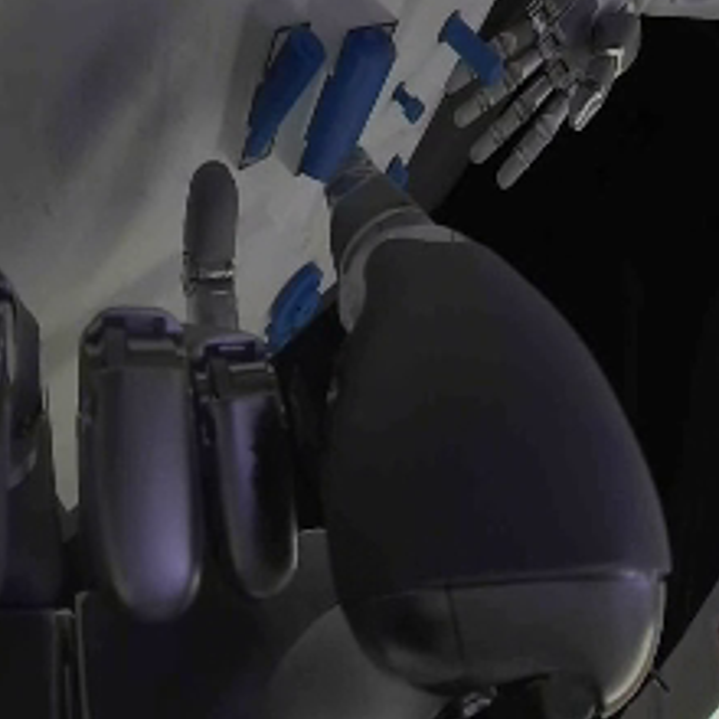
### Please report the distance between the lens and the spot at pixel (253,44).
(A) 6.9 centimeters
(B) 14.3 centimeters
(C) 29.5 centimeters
B

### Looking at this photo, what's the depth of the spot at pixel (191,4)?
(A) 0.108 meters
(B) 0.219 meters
A

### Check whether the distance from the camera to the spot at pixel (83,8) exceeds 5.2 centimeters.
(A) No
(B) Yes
B

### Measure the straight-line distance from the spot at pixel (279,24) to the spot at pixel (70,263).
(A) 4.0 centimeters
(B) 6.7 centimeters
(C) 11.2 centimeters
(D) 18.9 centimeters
C

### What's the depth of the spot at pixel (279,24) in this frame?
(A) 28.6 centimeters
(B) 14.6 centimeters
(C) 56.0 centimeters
B

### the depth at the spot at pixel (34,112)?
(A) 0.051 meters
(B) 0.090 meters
B

